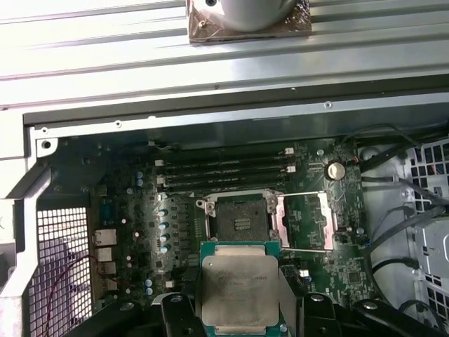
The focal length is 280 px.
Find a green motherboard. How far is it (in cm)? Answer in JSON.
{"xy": [139, 232], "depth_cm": 32.2}
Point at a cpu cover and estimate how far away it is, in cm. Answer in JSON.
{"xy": [307, 221], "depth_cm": 32.1}
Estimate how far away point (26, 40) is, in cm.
37.2
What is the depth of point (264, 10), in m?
0.325
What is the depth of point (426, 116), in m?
0.266
